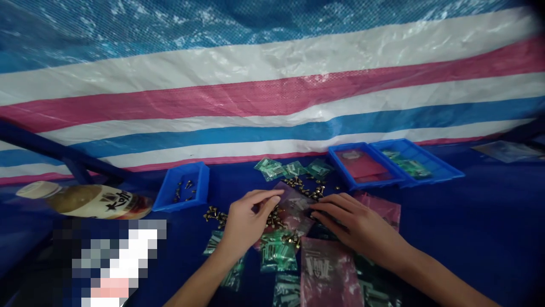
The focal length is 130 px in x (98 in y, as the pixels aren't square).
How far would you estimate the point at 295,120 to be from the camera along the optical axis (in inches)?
10.73

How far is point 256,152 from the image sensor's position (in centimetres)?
40.6

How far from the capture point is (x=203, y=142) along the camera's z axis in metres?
0.382

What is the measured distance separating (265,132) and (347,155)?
0.744ft

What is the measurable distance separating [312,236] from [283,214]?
67mm

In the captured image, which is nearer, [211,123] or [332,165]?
[211,123]

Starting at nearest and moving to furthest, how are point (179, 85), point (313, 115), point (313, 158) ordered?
point (179, 85), point (313, 115), point (313, 158)

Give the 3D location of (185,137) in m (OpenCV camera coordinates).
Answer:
(-0.236, -0.062, 0.367)

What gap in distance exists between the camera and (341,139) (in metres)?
0.364

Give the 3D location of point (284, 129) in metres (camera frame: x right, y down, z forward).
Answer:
(0.032, -0.083, 0.329)

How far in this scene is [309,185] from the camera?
0.320 metres

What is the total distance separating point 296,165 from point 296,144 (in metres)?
0.078

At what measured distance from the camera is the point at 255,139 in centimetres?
37.3

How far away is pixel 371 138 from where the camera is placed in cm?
36.3

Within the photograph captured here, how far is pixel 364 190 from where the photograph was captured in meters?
0.298

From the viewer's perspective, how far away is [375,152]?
32.0 centimetres

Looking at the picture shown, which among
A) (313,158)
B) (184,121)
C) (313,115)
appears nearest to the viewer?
(313,115)

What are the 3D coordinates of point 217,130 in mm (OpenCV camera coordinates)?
(-138, -80, 342)

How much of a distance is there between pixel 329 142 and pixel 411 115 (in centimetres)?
18.8

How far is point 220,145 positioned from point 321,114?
0.979 ft

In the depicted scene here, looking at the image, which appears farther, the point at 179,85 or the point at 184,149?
the point at 184,149

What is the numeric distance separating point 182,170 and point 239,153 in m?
0.174
